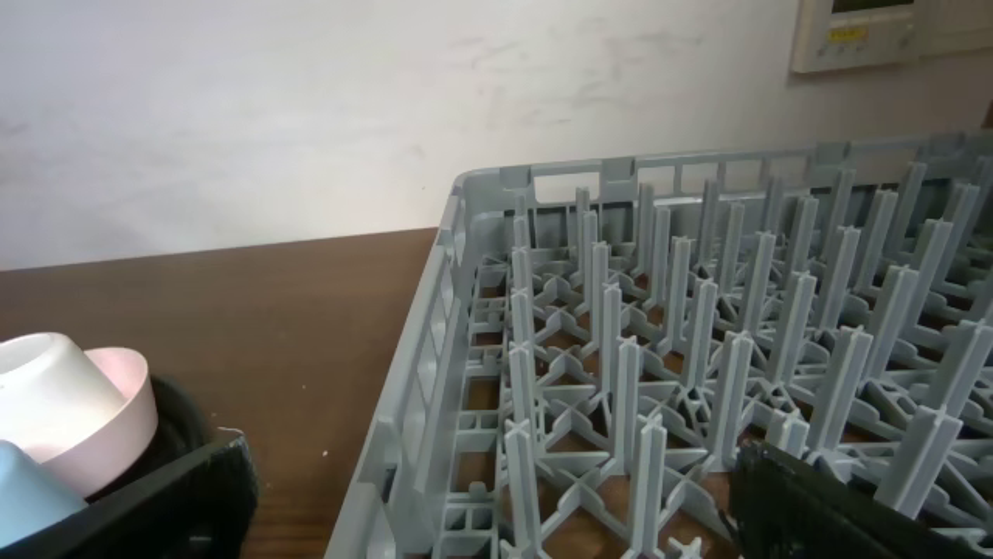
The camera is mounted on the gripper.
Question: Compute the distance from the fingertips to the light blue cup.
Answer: 26 cm.

